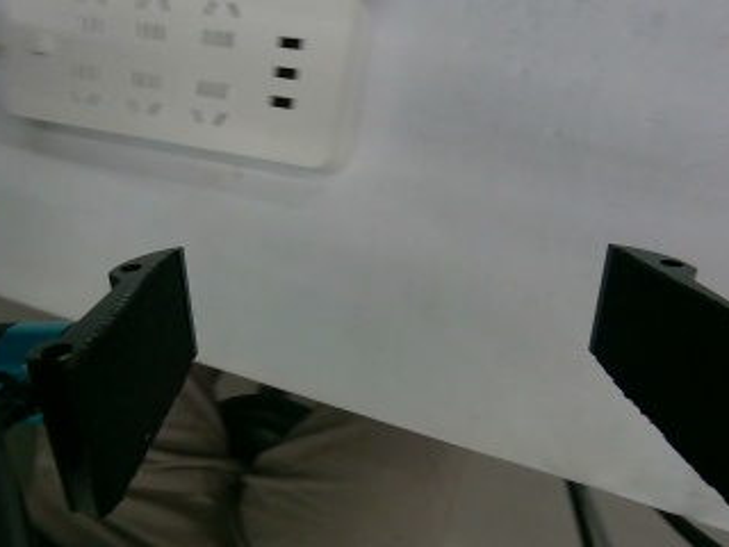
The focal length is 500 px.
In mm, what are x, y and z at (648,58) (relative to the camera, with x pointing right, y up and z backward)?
(125, 95, -223)

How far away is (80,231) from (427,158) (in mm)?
235

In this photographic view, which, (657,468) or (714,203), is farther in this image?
(657,468)

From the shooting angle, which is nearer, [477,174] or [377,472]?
[477,174]

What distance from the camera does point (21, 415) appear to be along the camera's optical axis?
67 mm

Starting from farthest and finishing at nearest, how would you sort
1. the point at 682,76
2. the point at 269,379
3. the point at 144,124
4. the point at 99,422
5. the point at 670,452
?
the point at 269,379 > the point at 144,124 > the point at 670,452 > the point at 682,76 > the point at 99,422

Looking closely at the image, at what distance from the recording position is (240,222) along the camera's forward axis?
0.290 meters

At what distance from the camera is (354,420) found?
0.427 meters

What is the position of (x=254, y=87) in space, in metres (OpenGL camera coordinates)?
(-0.056, 0.093, -0.245)

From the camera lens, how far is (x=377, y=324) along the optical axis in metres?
0.275

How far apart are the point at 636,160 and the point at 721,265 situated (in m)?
0.059

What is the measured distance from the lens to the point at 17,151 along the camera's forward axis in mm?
330

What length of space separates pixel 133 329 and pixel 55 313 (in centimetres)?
31.7

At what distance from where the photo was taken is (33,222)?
0.334 meters

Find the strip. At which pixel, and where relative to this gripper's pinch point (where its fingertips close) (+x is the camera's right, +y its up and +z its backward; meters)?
[185,74], offset (-0.098, 0.111, -0.142)

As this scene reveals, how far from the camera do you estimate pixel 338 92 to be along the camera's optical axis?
23.4 cm

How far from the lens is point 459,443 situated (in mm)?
270

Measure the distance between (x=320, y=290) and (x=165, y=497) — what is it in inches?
14.52
